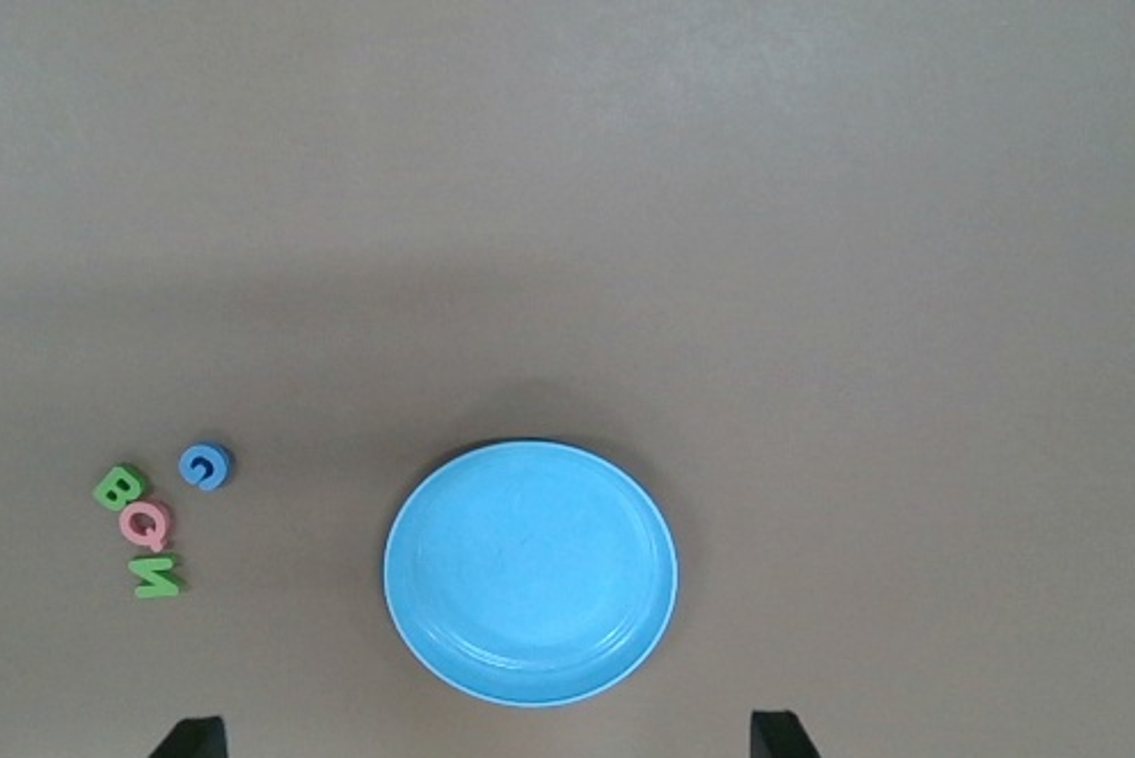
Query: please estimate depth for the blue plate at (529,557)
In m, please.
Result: 0.612m
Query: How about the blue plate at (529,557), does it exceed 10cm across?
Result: yes
